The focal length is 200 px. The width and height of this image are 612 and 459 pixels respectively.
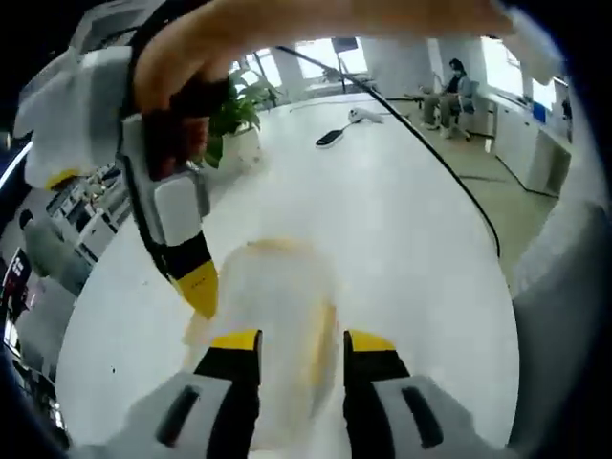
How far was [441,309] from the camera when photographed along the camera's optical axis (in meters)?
0.168

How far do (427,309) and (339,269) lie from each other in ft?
0.382

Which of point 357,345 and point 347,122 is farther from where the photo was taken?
point 347,122

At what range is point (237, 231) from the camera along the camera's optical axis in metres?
0.348

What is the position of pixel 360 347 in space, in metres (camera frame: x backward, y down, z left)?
(-0.085, 0.054, -0.028)

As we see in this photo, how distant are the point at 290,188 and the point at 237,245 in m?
0.157

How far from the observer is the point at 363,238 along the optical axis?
0.864 ft

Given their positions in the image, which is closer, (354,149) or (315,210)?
(315,210)

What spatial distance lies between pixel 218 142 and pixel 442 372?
0.572 m

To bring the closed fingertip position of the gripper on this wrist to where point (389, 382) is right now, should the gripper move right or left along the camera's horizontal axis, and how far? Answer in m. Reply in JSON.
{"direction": "right", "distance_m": 0.036}

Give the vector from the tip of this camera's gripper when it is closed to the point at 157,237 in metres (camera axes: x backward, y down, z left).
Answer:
(0.041, -0.050, 0.072)

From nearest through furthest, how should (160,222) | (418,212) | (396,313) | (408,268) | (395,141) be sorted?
(160,222)
(396,313)
(408,268)
(418,212)
(395,141)

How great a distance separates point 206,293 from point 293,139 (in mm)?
625

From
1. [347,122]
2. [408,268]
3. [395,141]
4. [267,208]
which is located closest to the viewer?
[408,268]

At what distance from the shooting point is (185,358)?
19.9cm

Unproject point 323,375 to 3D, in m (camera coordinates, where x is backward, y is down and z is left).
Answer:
(-0.160, 0.132, -0.020)

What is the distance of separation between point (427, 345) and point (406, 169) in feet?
1.062

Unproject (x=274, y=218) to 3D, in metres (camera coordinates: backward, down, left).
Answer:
(-0.345, -0.033, 0.048)

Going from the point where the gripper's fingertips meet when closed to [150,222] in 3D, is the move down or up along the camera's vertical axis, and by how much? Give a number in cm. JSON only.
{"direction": "up", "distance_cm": 5.8}

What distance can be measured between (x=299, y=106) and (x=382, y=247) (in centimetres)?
122.5

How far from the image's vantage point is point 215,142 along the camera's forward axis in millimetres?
414

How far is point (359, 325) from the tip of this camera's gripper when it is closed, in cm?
9.6

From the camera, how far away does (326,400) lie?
142 mm

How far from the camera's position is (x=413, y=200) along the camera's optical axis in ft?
0.940

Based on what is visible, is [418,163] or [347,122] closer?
[418,163]

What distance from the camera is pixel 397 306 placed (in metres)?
0.189

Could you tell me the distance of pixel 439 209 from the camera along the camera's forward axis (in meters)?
0.257
